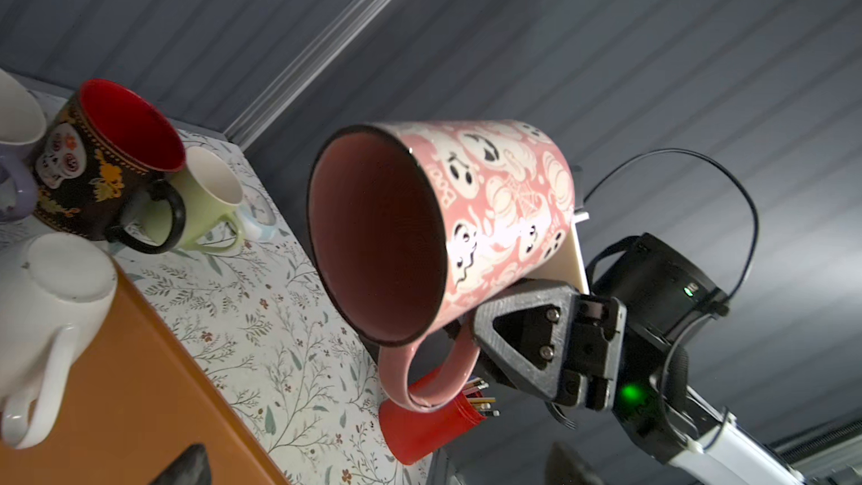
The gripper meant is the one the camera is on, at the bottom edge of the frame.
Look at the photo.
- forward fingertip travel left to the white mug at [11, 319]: 12.1 cm
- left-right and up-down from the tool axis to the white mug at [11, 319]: 21.1 cm left and 4.6 cm down
